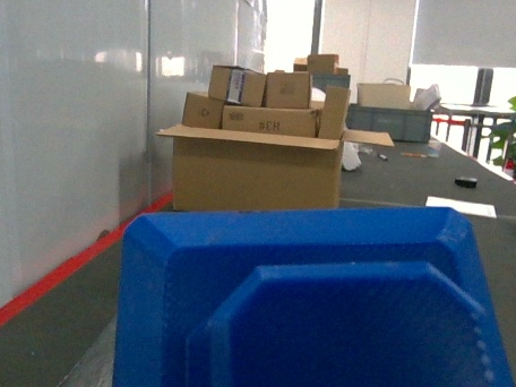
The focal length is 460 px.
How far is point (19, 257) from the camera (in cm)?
84.1
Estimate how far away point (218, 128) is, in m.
1.323
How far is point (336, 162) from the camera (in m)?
1.190
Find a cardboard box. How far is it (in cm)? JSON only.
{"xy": [287, 88], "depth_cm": 124.7}
